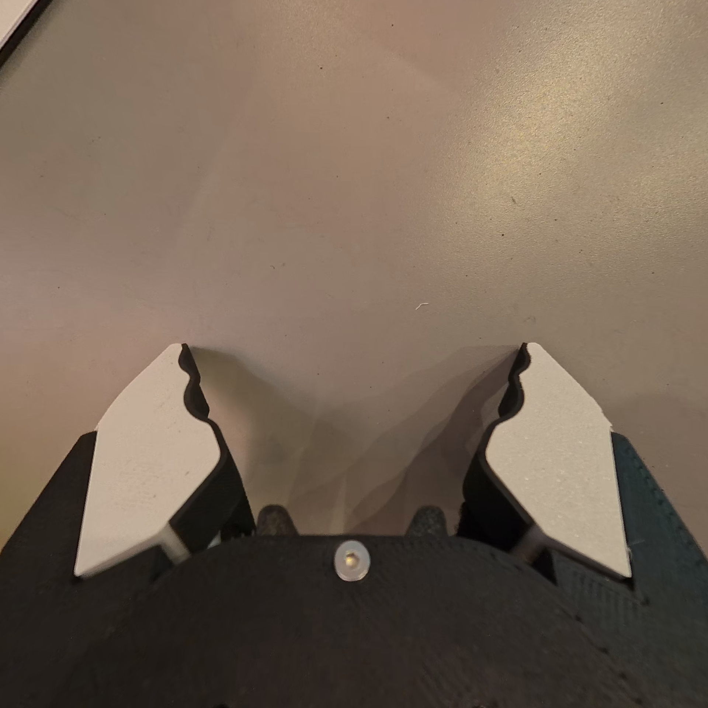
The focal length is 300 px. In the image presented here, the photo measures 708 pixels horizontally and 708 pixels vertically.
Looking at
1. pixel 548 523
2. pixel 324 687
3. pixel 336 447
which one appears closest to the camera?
pixel 324 687

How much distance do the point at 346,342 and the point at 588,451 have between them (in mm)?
91

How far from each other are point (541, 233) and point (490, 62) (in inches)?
3.45

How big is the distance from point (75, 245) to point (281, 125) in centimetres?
11.1

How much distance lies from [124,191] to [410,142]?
0.447 feet

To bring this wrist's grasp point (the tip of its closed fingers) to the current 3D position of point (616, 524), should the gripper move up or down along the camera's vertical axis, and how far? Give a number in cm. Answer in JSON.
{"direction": "down", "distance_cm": 4.4}

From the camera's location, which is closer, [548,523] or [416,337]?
[548,523]

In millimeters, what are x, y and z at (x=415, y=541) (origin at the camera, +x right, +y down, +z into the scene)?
(11, 32, 51)

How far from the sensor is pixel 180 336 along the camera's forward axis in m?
0.134

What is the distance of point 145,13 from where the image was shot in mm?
146

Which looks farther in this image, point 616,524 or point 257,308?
point 257,308

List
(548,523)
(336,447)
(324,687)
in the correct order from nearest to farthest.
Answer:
(324,687) → (548,523) → (336,447)

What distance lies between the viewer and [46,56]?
14.4 cm

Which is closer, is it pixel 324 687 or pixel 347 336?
pixel 324 687

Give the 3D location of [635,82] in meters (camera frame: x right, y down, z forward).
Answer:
(0.135, -0.130, 0.142)

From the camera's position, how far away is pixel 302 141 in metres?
0.141

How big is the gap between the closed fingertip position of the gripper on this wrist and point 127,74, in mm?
166

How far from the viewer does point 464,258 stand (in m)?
0.137

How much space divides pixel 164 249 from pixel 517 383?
0.512 feet

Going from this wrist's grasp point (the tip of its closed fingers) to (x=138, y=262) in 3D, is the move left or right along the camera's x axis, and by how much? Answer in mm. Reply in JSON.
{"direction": "left", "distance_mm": 100}

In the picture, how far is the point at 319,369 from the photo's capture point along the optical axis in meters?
0.133

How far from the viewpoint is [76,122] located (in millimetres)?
141

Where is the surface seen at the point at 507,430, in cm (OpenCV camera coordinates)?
(4.0, 2.0, 7.7)

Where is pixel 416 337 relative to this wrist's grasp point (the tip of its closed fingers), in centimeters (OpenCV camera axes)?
(2.8, 0.3, -0.9)

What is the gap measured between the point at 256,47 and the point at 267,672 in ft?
0.723

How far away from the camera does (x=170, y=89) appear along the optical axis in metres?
0.143

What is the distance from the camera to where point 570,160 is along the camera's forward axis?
0.458 ft
